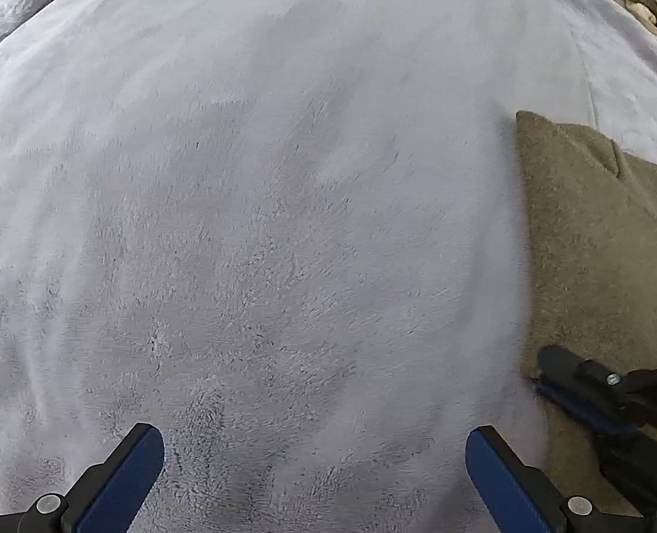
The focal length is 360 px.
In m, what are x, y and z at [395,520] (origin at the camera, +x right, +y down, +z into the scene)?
(0.031, 0.108, 0.127)

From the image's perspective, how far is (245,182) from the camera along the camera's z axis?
7.33 inches

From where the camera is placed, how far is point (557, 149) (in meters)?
0.202

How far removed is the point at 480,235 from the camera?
0.191m

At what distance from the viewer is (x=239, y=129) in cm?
20.4

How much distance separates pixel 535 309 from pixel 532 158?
0.104m

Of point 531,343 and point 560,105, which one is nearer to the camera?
point 531,343

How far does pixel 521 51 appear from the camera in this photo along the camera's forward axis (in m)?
0.283

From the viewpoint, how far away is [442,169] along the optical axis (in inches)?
8.15

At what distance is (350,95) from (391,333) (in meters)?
0.158

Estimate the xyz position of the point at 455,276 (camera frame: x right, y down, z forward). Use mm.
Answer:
(64, 4, 179)

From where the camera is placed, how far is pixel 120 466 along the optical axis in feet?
0.234

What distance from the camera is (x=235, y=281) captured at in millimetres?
164

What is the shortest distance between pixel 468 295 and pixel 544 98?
0.223 meters

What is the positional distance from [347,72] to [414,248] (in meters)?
0.142

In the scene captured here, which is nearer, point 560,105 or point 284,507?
point 284,507

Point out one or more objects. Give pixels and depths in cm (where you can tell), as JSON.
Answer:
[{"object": "lilac plush bedspread", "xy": [251, 250], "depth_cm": 17.1}, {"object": "olive-brown knitted sweater", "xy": [621, 250]}]

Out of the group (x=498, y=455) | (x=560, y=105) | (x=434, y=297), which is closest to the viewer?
(x=498, y=455)
